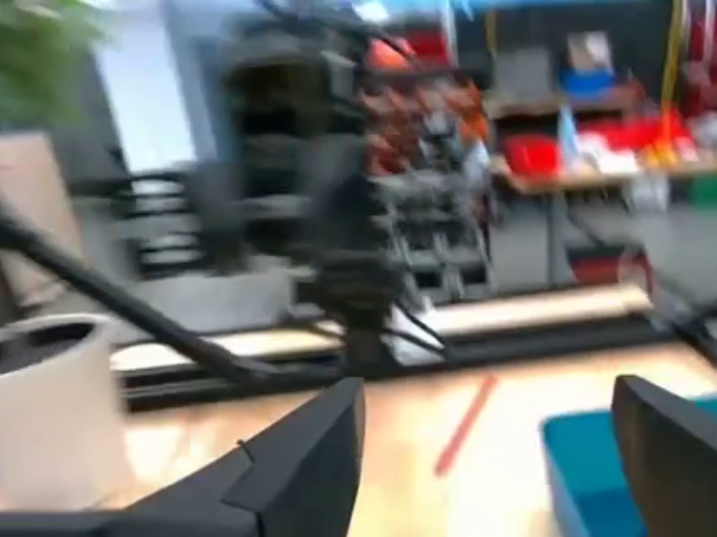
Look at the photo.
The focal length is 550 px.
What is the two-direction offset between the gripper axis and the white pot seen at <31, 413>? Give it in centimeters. 30.7 cm to the left / 15.7 cm down
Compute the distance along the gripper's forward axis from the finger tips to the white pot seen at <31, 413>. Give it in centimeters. 24.5 cm
